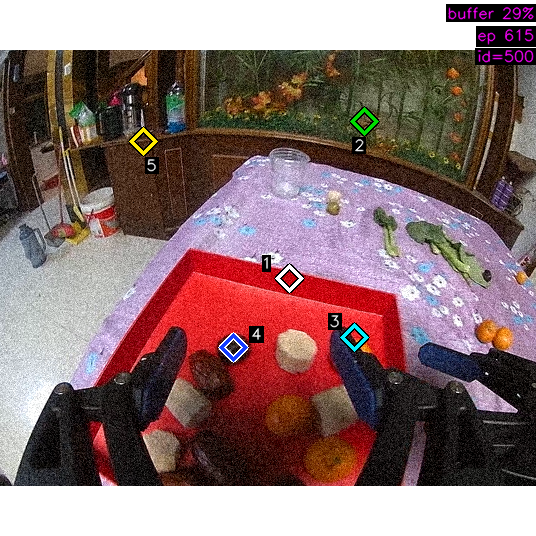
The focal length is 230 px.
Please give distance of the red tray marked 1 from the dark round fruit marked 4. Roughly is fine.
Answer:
10 cm
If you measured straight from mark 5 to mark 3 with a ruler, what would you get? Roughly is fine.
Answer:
140 cm
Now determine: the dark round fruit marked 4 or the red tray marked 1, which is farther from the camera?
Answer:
the red tray
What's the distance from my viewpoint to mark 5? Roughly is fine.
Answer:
105 cm
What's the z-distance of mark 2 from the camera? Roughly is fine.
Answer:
105 cm
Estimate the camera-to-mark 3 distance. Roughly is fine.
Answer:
22 cm
